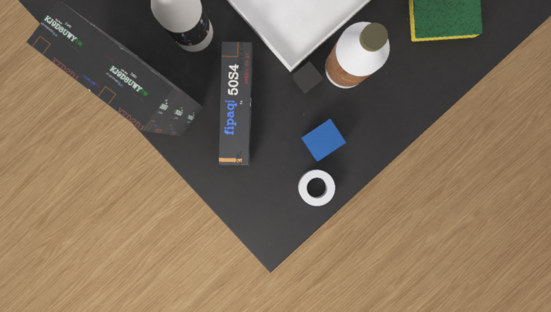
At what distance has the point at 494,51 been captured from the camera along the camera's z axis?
0.705m

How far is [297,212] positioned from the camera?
27.77 inches

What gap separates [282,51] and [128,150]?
108.1 centimetres

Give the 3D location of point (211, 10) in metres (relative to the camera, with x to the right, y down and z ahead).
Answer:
(-0.099, -0.225, 0.699)

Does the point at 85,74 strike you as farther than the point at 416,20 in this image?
No

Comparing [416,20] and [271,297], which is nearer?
[416,20]

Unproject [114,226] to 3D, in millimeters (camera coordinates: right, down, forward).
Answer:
(-583, 254, 1628)

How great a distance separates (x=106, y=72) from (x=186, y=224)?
120.4 centimetres

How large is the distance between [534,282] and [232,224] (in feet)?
4.698

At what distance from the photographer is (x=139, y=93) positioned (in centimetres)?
48.4

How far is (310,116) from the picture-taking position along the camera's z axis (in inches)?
27.69

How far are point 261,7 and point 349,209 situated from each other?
107.2cm

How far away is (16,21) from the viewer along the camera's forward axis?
5.290 feet

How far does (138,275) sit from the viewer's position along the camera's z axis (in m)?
1.632

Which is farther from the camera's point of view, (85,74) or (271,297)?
(271,297)

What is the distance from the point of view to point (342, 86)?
0.693 meters

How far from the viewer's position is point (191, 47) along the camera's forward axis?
2.191 feet
